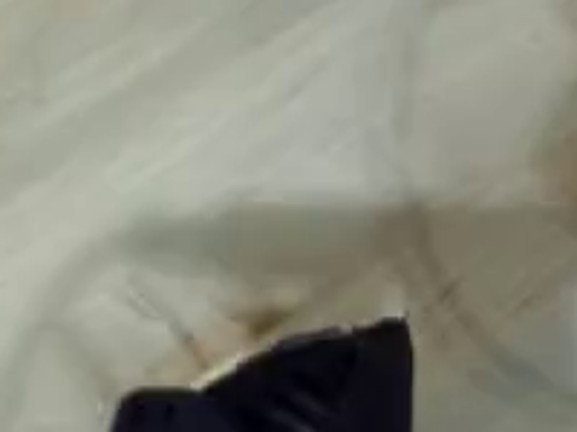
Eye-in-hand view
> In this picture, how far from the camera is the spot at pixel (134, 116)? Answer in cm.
It's roughly 39.6 cm from the lens.
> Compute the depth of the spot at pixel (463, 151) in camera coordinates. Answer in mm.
It's 388 mm away.
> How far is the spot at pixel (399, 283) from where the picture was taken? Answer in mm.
Somewhere near 384 mm.
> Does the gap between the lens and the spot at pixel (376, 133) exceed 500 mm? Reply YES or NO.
NO.
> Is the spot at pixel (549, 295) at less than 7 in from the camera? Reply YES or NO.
NO.
